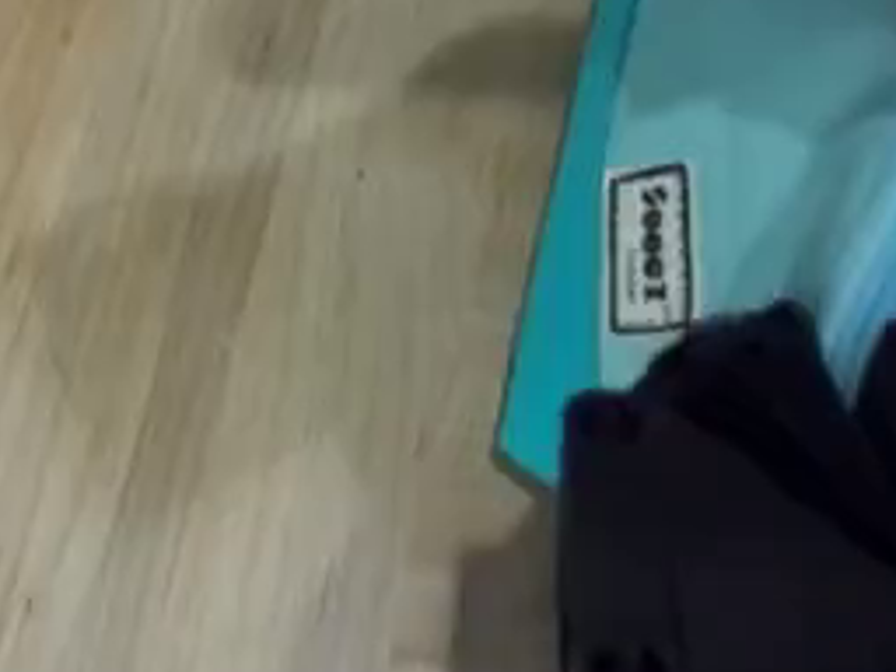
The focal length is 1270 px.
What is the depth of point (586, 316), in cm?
24.2
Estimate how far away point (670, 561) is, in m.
0.139
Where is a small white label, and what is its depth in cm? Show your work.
Location: (645, 197)
Opposite edges: (651, 169), (651, 330)
Apparent size = 330 - 169 = 161 px
Real size ≈ 2.7 cm
Depth = focal length * real size / apparent size = 1270 * 2.7 / 161 = 21.3 cm
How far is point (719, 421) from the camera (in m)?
0.159
